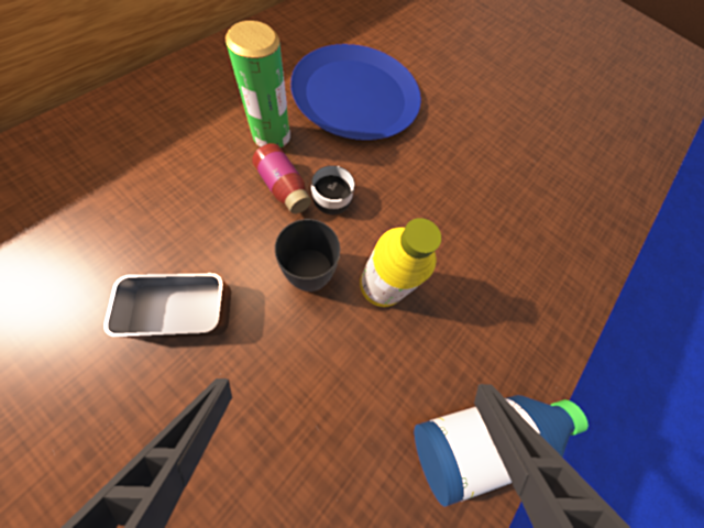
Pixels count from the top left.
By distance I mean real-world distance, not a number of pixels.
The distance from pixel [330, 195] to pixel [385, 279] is 17.7 cm.
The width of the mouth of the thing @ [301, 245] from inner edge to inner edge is 6.3 cm.
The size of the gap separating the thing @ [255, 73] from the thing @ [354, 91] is 3.0 cm.
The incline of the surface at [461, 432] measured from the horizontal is 45°.
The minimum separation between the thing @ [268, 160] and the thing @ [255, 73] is 2.0 cm.
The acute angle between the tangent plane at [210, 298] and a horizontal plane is 0°.
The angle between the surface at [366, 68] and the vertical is 89°.
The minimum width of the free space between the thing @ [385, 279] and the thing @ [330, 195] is 8.2 cm.
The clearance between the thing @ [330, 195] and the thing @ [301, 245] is 5.1 cm.
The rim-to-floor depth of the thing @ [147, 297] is 3.2 cm.
